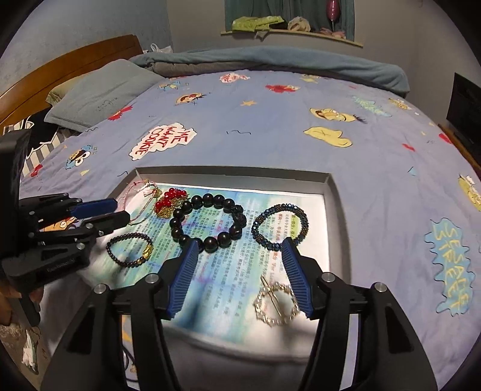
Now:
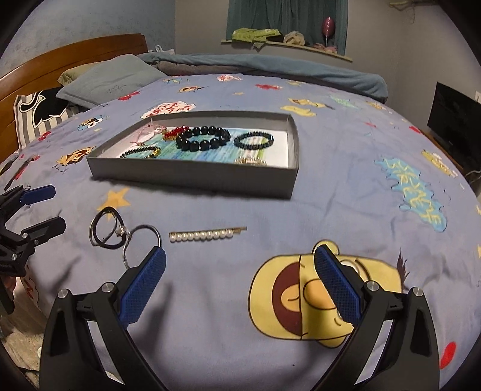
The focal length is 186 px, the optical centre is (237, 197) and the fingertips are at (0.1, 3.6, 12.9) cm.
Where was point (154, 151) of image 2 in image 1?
[145, 244]
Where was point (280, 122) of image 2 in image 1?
[315, 183]
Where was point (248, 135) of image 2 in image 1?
[271, 212]
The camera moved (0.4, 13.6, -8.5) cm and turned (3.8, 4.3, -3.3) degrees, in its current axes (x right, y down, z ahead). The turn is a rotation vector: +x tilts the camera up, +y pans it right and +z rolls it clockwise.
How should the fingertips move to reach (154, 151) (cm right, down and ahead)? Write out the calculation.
In image 1: (145, 244)
Lens distortion: too large to triangulate
Depth by eye ≈ 27.5 cm
Right of the camera ≈ -13.6 cm
Down from the camera ≈ -7.5 cm
Offset = (right, down, depth) − fingertips = (-13.6, -7.5, 27.5) − (0.1, 3.6, 12.9) = (-13.7, -11.1, 14.6) cm
Is that point where the fingertips would close? no
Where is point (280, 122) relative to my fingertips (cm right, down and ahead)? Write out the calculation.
In image 1: (315, 183)
Lens distortion: too large to triangulate
Depth by eye ≈ 30.5 cm
Right of the camera ≈ 7.6 cm
Down from the camera ≈ -13.4 cm
Offset = (right, down, depth) − fingertips = (7.6, -13.4, 30.5) − (0.1, 3.6, 12.9) = (7.5, -17.0, 17.6) cm
Is that point where the fingertips would close? no
